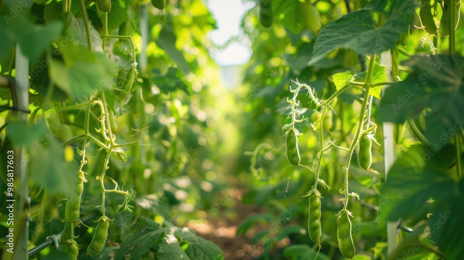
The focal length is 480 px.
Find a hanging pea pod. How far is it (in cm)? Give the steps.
Pixel: (314, 216)
Edge pixels: (314, 189), (319, 246)
Size in pixels = sqrt((319 - 314)^2 + (246 - 189)^2) = 57 px
True size ≈ 7.4 cm
Depth = focal length * true size / size in pixels = 480 * 7.4 / 57 = 62.3 cm
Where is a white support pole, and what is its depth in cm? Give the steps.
Pixel: (389, 153)
Edge pixels: (387, 52), (391, 251)
Size in pixels = sqrt((391 - 387)^2 + (251 - 52)^2) = 199 px
True size ≈ 30.2 cm
Depth = focal length * true size / size in pixels = 480 * 30.2 / 199 = 72.8 cm
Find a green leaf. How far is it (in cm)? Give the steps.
Pixel: (81, 72)
Edge pixels: (48, 71), (115, 73)
Size in pixels = sqrt((115 - 48)^2 + (73 - 71)^2) = 67 px
True size ≈ 6.4 cm
Depth = focal length * true size / size in pixels = 480 * 6.4 / 67 = 45.9 cm
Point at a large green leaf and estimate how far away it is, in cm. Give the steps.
Pixel: (417, 183)
Edge pixels: (383, 220), (451, 146)
Size in pixels = sqrt((451 - 383)^2 + (220 - 146)^2) = 100 px
True size ≈ 10.8 cm
Depth = focal length * true size / size in pixels = 480 * 10.8 / 100 = 51.8 cm
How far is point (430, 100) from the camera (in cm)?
48.7
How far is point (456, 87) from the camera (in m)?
0.490
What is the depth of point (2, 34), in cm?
44.5
